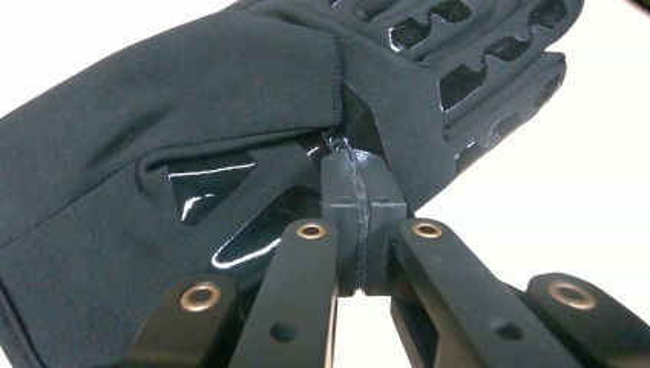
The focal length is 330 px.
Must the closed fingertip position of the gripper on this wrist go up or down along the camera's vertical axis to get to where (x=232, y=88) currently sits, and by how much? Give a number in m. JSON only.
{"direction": "up", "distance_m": 0.039}

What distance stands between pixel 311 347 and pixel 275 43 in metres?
0.114

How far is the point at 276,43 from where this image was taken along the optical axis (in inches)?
5.08

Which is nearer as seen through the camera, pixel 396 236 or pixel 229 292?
pixel 229 292

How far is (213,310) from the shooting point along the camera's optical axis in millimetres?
56

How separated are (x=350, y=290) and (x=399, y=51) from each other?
10.1 cm

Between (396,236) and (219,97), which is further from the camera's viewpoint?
(219,97)

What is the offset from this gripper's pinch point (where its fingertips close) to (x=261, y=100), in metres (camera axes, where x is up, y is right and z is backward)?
(0.034, -0.034, -0.016)

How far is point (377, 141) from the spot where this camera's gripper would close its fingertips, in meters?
0.025

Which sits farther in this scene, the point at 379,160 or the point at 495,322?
the point at 379,160

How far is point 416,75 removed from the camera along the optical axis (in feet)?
0.440

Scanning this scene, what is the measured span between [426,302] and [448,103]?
0.299 ft

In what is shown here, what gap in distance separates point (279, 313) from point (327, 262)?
15mm

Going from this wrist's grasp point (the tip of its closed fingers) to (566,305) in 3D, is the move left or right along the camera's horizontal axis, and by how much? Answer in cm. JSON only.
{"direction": "right", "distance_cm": 3.1}

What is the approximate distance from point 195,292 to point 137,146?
0.082 m

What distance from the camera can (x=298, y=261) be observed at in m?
0.066

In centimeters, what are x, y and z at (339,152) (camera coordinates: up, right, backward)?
(1.1, 0.5, -11.9)

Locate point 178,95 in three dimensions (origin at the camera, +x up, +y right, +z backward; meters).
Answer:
(0.033, -0.055, -0.124)

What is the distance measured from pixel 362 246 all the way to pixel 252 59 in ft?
0.279

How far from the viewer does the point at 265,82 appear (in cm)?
12.8

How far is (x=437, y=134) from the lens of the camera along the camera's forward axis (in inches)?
4.90

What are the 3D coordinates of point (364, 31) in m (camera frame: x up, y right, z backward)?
(0.064, 0.016, -0.139)

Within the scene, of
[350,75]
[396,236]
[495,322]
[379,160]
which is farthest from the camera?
[350,75]

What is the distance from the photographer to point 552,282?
6.1 cm

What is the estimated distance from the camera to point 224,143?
122mm

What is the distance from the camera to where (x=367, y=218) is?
8.4 cm

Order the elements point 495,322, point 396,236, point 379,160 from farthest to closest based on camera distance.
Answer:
point 379,160 → point 396,236 → point 495,322
